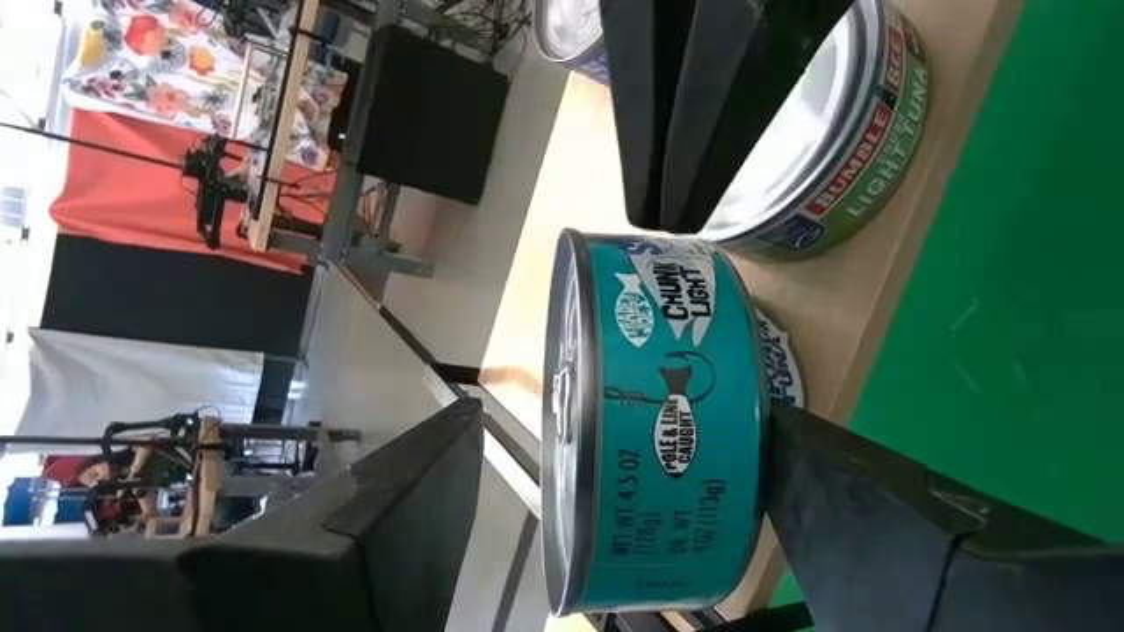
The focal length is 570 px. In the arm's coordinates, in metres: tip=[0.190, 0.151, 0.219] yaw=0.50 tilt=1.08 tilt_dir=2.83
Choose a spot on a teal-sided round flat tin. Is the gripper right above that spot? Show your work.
Teal-sided round flat tin: at (659, 438)
Spot straight below the gripper: (619, 420)
Error right in the picture ≈ 0.017 m
Error up in the picture ≈ -0.006 m
Picture right, in the arm's axes = (cos(yaw), sin(yaw)) = (cos(0.50), sin(0.50)) = (0.878, 0.479)
Picture up, in the arm's axes = (-sin(yaw), cos(yaw)) = (-0.479, 0.878)
Move = error right × picture right + error up × picture up = 0.017 × (0.878, 0.479) + (-0.006) × (-0.479, 0.878) = (0.018, 0.003) m
Goal = tip + move = (0.190, 0.151) + (0.018, 0.003) = (0.208, 0.154) m
Distance to move = √(0.018² + 0.003²) = 0.018 m
Lined up (within 0.02 m)? 0.018 < 0.02, so yes
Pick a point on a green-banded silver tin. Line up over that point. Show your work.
Green-banded silver tin: at (826, 130)
Spot straight below the gripper: (619, 420)
Error right in the picture ≈ 0.029 m
Error up in the picture ≈ 0.071 m
Picture right, in the arm's axes = (cos(yaw), sin(yaw)) = (cos(0.50), sin(0.50)) = (0.878, 0.479)
Picture up, in the arm's axes = (-sin(yaw), cos(yaw)) = (-0.479, 0.878)
Move = error right × picture right + error up × picture up = 0.029 × (0.878, 0.479) + 0.071 × (-0.479, 0.878) = (-0.009, 0.076) m
Goal = tip + move = (0.190, 0.151) + (-0.009, 0.076) = (0.181, 0.227) m
Distance to move = √((-0.009)² + 0.076²) = 0.077 m
Lined up already (within 0.02 m)? 0.077 ≥ 0.02, so no
